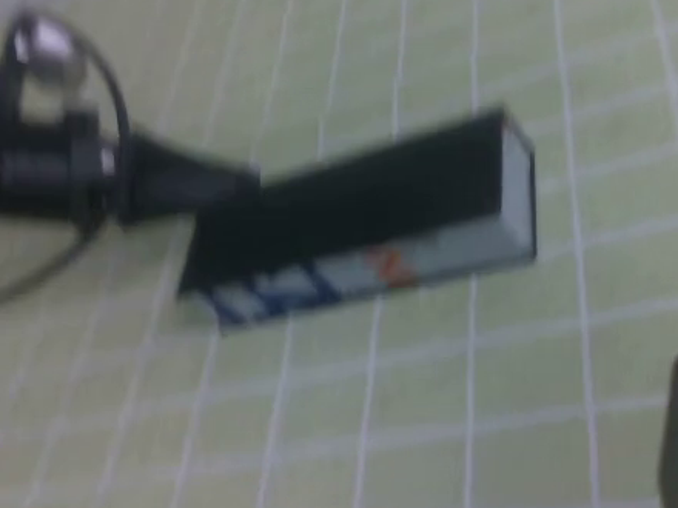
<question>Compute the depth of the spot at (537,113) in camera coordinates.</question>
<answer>The camera is 17.5 inches from the spot at (537,113).</answer>
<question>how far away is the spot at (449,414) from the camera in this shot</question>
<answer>The camera is 14.7 inches from the spot at (449,414).</answer>
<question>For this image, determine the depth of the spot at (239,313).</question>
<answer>Close to 18.2 inches.</answer>
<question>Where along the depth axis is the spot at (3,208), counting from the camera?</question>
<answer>About 18.1 inches from the camera.</answer>
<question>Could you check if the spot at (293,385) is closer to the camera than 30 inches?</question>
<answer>yes</answer>
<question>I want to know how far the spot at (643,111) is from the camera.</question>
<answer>16.1 inches, roughly.</answer>
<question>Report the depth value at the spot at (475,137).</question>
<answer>15.9 inches, roughly.</answer>
